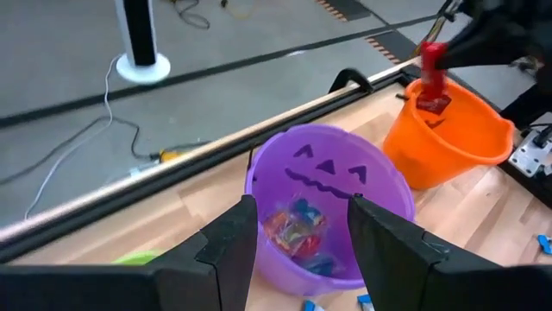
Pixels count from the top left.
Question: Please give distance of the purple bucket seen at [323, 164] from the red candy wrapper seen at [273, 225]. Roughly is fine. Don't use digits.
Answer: ten centimetres

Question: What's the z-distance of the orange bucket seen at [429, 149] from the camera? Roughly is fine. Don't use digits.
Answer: thirty-nine centimetres

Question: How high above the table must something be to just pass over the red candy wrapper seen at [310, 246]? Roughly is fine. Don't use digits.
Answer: two centimetres

